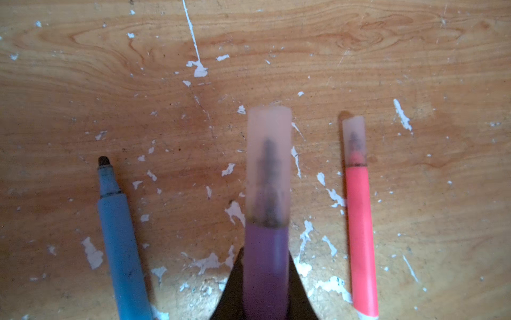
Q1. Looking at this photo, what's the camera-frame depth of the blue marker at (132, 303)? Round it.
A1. About 0.11 m

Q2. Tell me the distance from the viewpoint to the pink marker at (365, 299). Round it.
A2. About 0.12 m

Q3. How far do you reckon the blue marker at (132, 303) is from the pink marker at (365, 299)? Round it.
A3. About 0.15 m

